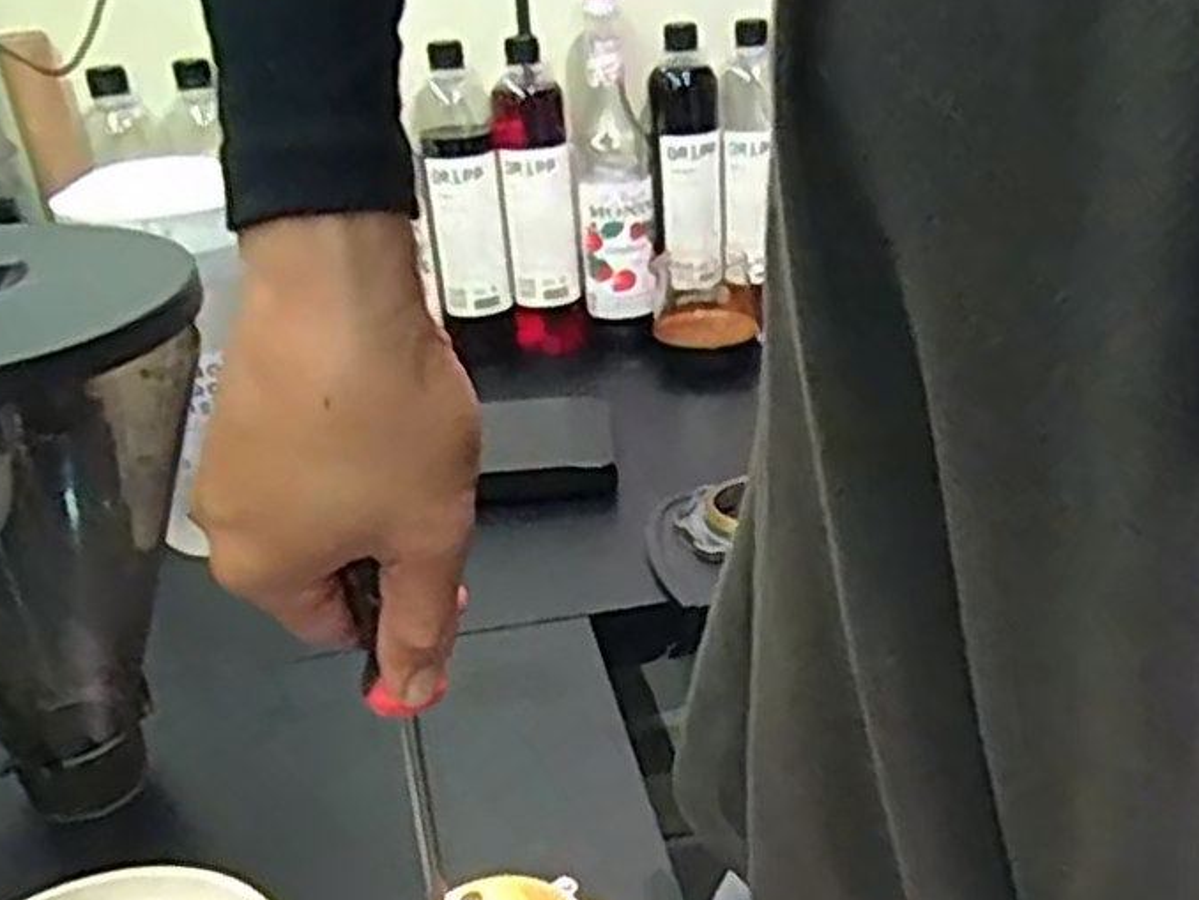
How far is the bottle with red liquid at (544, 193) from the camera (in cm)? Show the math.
Edge pixels: (516, 33), (556, 354)
Physical size ≈ 29.7 cm
Size in pixels = √((556 − 516)² + (354 − 33)²) = 323 px
Focal length ≈ 1200 px
Depth = focal length × physical size / size in pixels = 1200 × 29.7 / 323 = 110.3 cm
